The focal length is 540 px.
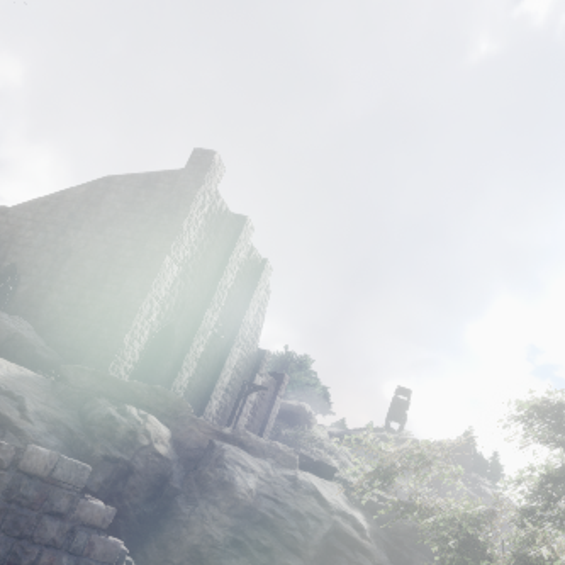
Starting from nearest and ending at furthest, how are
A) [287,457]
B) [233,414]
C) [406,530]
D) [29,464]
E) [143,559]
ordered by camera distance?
[29,464] < [143,559] < [406,530] < [287,457] < [233,414]

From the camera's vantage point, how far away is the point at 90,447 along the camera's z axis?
53.8ft

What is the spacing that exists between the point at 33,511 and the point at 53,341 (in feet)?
55.2

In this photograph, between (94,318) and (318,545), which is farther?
(94,318)

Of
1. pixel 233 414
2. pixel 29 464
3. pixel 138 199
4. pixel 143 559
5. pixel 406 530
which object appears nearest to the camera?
pixel 29 464

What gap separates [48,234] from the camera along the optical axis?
2768 cm

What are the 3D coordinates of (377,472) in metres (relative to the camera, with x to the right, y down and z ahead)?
(1.67, 3.33, 9.12)

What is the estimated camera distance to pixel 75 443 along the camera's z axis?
16624mm

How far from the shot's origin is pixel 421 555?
57.0 feet

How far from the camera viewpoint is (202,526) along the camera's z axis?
1555 cm

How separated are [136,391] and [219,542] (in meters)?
6.26

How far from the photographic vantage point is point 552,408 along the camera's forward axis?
741 cm

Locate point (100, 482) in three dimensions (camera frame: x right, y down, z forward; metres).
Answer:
(-5.09, 5.77, 15.81)

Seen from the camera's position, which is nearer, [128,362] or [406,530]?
[406,530]

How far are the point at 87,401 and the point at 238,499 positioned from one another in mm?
5997

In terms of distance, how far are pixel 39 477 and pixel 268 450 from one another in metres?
11.9

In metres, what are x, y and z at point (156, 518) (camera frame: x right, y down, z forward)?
(-3.73, 7.21, 16.58)

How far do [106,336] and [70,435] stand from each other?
23.1 feet

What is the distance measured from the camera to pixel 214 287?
29.6m

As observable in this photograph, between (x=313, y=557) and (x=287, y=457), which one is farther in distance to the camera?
(x=287, y=457)

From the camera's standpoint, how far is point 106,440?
54.8 ft

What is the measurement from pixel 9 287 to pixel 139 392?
1441cm

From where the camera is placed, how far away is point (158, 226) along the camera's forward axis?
25.9 m
